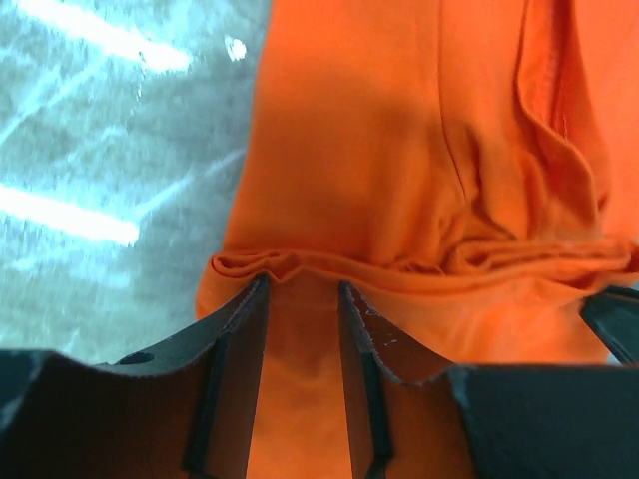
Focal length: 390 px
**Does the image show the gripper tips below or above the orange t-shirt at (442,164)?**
below

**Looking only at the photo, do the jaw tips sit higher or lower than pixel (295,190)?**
lower

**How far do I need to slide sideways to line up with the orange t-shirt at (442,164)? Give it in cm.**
5.3 cm to the right

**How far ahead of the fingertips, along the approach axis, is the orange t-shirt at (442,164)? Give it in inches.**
1.4 in

